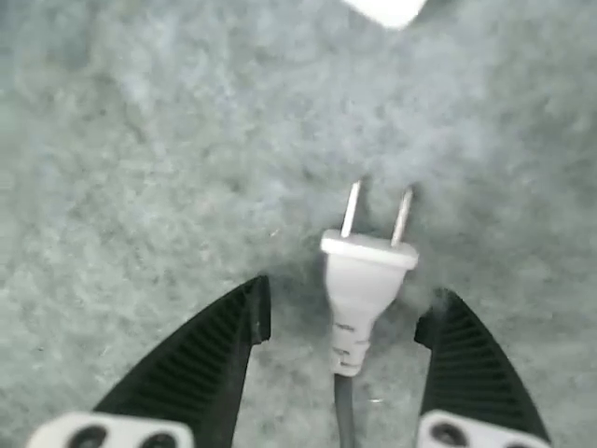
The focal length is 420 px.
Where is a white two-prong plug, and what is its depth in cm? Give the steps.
Location: (366, 266)
Edges: (326, 281), (404, 274)
Apparent size = sqrt((404 - 326)**2 + (281 - 274)**2) = 78 px
Physical size ~ 2.1 cm
Depth = focal length * physical size / apparent size = 420 * 2.1 / 78 = 11.3 cm
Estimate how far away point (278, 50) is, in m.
0.10
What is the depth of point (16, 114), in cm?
10.3
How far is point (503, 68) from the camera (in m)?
0.10
